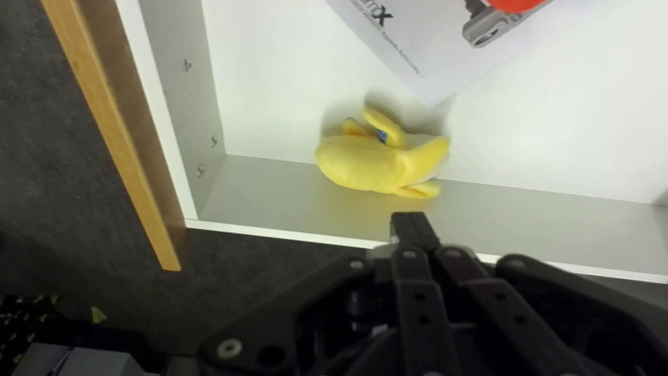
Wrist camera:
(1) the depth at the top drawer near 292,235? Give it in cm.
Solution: 36.6 cm
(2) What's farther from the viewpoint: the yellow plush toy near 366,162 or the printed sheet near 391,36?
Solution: the yellow plush toy
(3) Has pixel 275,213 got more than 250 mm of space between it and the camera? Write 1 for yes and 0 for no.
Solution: 1
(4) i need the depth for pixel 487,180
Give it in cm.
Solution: 41.0 cm
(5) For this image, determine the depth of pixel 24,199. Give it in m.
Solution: 1.734 m
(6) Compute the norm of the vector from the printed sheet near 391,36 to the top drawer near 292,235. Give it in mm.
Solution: 196 mm
